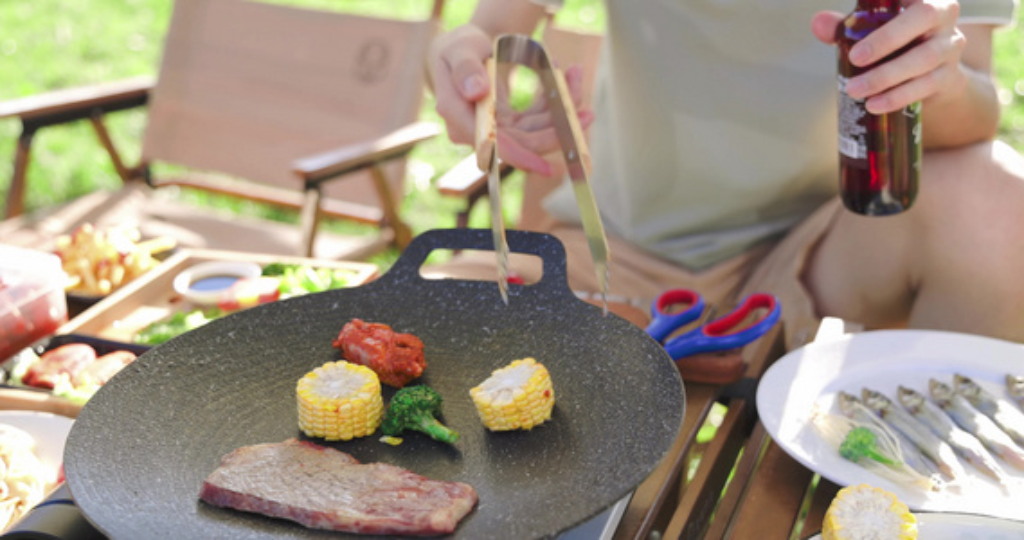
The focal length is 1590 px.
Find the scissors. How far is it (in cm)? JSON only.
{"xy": [711, 332], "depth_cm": 114.9}
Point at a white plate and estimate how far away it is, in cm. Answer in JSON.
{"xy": [886, 375], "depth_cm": 109.0}
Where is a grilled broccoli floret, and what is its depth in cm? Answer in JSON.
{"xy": [416, 414], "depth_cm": 99.2}
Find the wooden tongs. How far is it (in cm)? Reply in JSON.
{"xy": [565, 139], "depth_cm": 105.8}
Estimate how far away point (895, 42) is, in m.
1.024
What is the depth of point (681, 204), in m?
1.457
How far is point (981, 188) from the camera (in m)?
1.189
